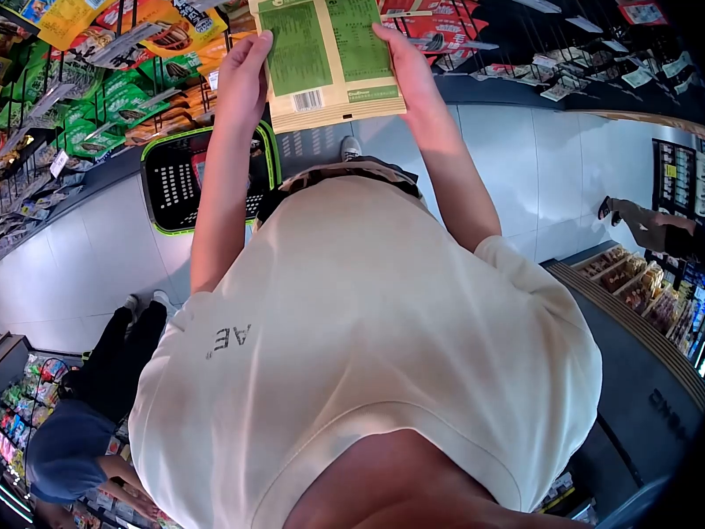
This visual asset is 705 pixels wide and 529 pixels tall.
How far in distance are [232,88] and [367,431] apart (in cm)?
31.5

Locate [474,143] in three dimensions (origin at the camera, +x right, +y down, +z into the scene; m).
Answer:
(0.731, -0.681, 1.347)

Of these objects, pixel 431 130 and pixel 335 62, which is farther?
pixel 431 130

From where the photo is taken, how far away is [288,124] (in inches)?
10.41

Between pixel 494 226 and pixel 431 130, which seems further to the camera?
pixel 494 226

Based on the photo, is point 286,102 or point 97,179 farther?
point 97,179

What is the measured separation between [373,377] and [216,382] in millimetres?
103

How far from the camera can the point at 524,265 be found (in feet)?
0.752

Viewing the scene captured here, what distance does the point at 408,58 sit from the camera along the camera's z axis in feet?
0.695

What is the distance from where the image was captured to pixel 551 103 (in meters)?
1.074

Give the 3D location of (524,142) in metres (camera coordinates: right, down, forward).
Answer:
(1.071, -0.712, 1.281)

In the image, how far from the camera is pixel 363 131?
1194 mm

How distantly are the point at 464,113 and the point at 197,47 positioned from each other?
1295 mm

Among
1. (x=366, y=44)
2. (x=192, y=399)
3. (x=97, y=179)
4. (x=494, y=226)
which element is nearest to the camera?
(x=192, y=399)

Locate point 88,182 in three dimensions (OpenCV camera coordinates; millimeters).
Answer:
(-1501, -453, 936)

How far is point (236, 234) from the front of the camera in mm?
318

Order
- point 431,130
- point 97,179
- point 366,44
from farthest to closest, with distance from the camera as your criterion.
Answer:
point 97,179, point 431,130, point 366,44

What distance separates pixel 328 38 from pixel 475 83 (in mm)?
1173

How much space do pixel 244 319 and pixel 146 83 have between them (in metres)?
0.802

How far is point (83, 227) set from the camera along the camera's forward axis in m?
1.126

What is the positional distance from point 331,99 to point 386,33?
0.328 ft

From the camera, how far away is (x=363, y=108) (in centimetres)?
25.9

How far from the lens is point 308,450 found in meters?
0.120
